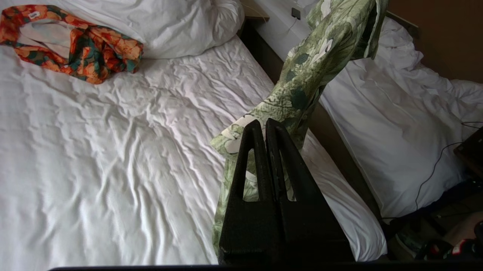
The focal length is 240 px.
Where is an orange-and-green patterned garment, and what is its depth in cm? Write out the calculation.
Pixel: (81, 49)
Edge pixels: (59, 71), (78, 17)
Size in pixels = √((78 - 59)² + (71 - 17)²) = 57 px
Actual size ≈ 20.5 cm
Depth = focal length × actual size / size in pixels = 240 × 20.5 / 57 = 86.3 cm
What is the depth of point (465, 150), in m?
0.980
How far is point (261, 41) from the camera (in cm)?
206.9
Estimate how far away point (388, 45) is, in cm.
165.0
